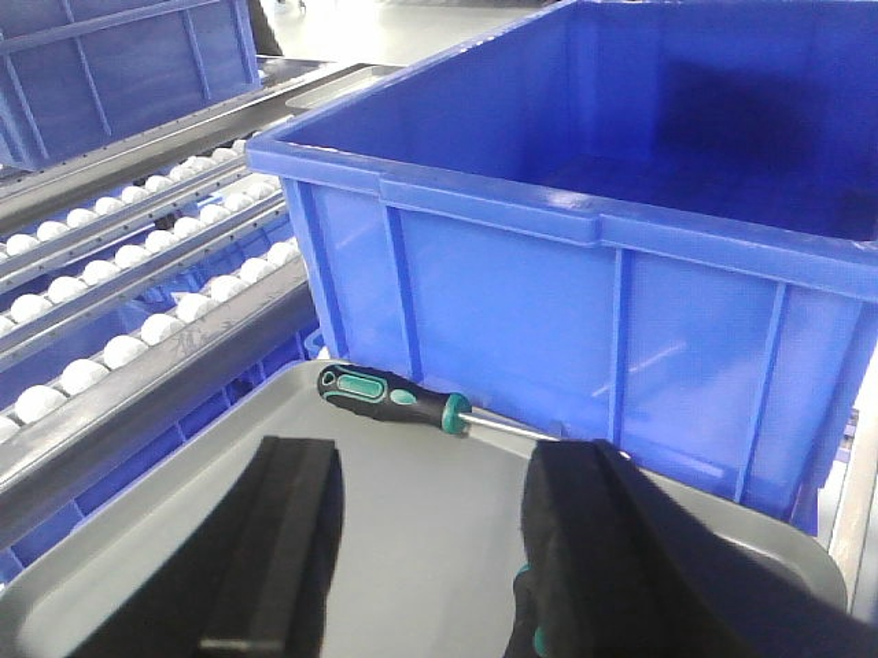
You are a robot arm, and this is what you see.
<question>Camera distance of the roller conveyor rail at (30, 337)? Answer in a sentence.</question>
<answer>The roller conveyor rail at (30, 337) sits about 617 mm away.</answer>
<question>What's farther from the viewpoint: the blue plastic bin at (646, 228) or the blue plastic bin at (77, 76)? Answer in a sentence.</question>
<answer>The blue plastic bin at (77, 76) is further.</answer>
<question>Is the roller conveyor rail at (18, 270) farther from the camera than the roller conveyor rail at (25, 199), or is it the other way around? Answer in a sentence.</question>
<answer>The roller conveyor rail at (25, 199) is more distant.</answer>
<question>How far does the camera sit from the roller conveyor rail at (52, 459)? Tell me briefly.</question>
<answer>419 mm.</answer>
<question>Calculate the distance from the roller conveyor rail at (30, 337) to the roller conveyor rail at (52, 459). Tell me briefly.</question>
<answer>About 246 mm apart.</answer>
